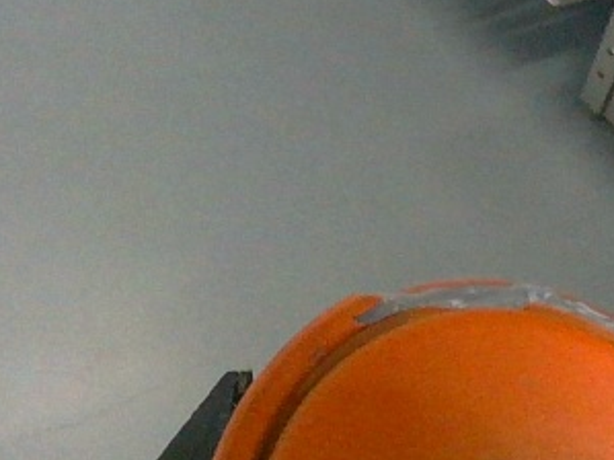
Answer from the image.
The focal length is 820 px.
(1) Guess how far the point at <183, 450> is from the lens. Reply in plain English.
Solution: The point at <183, 450> has a depth from the camera of 3.0 in.
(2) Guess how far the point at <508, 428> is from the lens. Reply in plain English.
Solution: The point at <508, 428> has a depth from the camera of 2.6 in.
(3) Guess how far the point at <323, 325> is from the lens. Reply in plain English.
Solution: The point at <323, 325> has a depth from the camera of 2.9 in.
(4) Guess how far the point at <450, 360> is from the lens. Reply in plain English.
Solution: The point at <450, 360> has a depth from the camera of 2.7 in.
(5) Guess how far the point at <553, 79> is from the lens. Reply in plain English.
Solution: The point at <553, 79> has a depth from the camera of 60.6 in.
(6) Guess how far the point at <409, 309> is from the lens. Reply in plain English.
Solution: The point at <409, 309> has a depth from the camera of 2.8 in.
